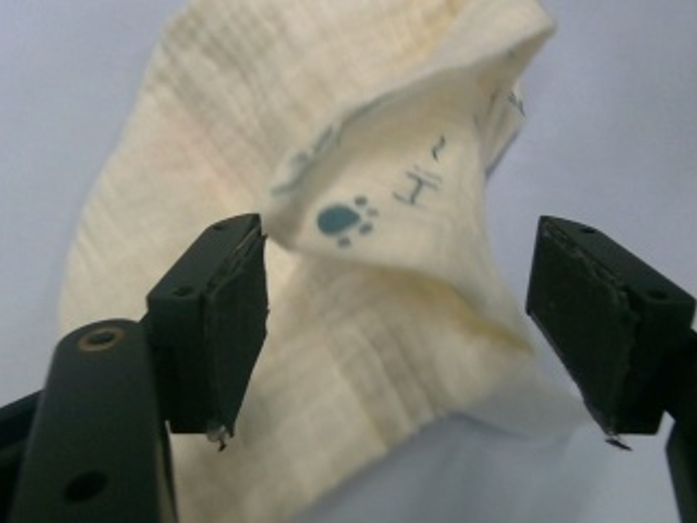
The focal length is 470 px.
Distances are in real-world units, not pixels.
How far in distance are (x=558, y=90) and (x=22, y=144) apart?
206 mm

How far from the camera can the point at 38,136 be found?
6.87 inches

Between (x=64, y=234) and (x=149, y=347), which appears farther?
(x=64, y=234)

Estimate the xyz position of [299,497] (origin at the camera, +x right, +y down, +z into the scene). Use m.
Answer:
(-0.015, 0.071, 0.143)

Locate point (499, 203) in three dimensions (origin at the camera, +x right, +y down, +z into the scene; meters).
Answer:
(0.058, -0.022, 0.179)

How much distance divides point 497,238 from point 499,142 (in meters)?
0.038

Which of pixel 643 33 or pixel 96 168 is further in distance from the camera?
pixel 643 33

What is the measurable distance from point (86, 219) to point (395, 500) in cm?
14.4

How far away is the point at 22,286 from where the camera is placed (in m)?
0.164

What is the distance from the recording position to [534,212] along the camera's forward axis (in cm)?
17.9

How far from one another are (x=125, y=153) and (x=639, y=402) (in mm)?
174

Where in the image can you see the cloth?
[386, 205]

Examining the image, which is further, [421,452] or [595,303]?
[421,452]

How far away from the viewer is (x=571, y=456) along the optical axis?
0.531 ft

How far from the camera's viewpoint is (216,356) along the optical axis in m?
0.079

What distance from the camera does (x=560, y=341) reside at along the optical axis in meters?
0.094

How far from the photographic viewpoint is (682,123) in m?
0.192

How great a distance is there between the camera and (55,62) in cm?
18.1
